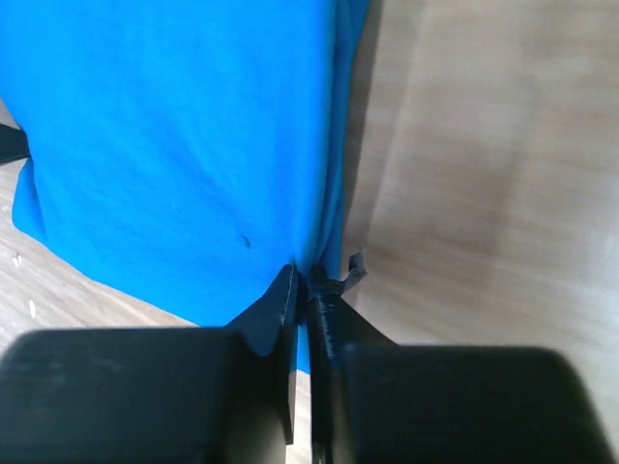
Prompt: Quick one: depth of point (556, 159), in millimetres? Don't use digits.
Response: One hundred six millimetres

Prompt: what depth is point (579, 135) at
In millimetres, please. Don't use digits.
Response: One hundred two millimetres

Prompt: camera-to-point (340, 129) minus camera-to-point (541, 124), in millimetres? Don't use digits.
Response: Twenty-six millimetres

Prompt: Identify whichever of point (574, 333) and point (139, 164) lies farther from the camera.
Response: Point (139, 164)

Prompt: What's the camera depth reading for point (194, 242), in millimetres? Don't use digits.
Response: One hundred seventy-nine millimetres

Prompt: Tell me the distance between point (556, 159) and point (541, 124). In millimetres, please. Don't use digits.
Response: Eleven millimetres

